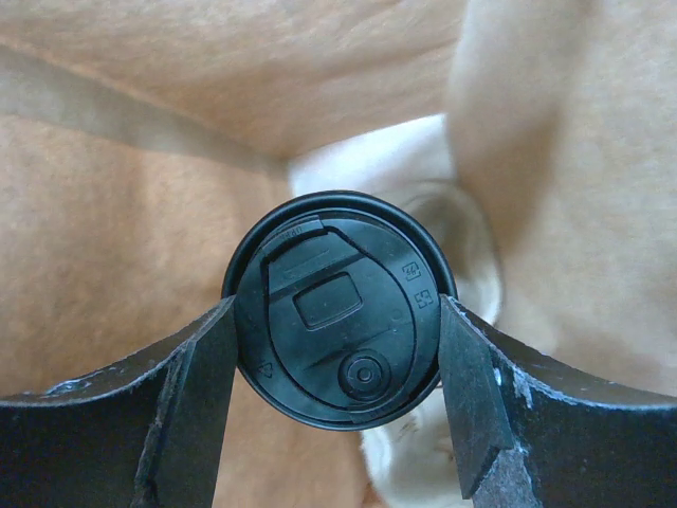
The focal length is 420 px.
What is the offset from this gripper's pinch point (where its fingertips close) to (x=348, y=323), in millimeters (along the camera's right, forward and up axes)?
(3, -8, -4)

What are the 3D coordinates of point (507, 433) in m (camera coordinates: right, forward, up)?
(0.032, 0.081, -0.035)

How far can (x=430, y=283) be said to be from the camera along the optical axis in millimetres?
140

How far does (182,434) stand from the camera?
0.289 ft

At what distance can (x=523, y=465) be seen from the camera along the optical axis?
73mm

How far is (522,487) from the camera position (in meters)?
0.075

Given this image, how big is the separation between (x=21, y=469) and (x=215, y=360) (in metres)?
0.060

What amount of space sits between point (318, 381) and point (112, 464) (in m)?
0.084

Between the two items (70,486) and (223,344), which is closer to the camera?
(70,486)

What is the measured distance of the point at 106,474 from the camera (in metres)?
0.063

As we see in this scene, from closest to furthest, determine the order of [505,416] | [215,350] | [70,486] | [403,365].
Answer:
[70,486], [505,416], [215,350], [403,365]

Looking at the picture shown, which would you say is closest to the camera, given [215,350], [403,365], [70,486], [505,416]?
[70,486]

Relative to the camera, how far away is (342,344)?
14.1 centimetres

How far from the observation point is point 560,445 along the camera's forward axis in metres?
0.061

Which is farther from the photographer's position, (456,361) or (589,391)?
(456,361)

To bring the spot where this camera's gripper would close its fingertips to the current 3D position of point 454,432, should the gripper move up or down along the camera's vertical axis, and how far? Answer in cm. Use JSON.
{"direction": "down", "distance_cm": 3.3}

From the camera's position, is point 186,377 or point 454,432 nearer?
point 186,377

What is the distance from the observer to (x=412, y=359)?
14.0 centimetres

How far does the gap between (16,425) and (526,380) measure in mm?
76

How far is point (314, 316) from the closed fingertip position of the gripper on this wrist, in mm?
11

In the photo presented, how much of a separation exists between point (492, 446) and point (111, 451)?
0.073 m

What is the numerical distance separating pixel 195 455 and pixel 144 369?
2.7 cm

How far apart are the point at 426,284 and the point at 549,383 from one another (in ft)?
0.221

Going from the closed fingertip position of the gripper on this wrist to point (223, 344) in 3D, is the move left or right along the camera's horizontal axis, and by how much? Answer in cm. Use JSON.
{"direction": "left", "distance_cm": 3.3}

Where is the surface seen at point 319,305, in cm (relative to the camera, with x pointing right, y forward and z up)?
(-0.8, 14.2, -1.7)

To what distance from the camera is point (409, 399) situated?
0.141 metres

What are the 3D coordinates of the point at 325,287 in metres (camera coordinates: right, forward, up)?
(-0.007, 0.143, -0.011)
